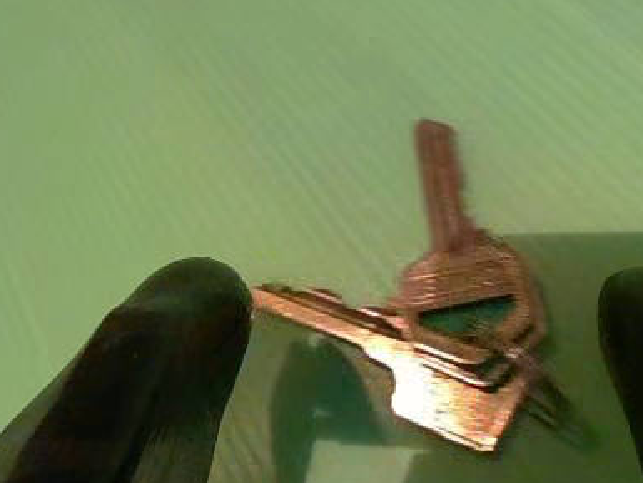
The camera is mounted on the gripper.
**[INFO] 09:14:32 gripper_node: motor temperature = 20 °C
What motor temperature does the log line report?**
The log line reports a motor temperature of 20 °C.

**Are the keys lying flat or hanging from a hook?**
Lying flat on the surface

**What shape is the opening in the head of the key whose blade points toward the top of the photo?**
The opening is a roughly four-sided slot that is wider than it is tall.

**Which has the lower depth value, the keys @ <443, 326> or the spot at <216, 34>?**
The keys @ <443, 326>, it seems.

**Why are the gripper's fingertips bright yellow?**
They aren't yellow; the fingertips at the edges of the photo are dark, nearly black.

